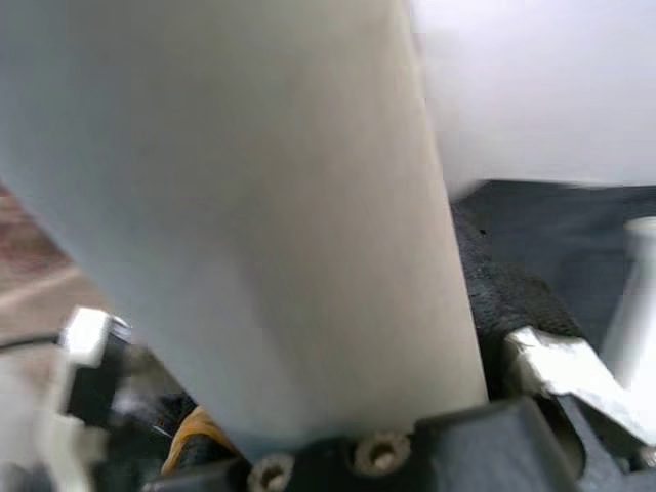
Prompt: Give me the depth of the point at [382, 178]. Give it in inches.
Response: 2.0

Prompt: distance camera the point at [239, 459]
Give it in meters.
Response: 0.072

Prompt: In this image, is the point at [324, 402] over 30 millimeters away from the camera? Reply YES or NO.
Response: YES

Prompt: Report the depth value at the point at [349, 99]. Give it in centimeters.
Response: 4.6

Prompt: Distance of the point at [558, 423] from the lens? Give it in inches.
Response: 2.7

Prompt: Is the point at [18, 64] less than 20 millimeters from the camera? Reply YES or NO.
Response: NO

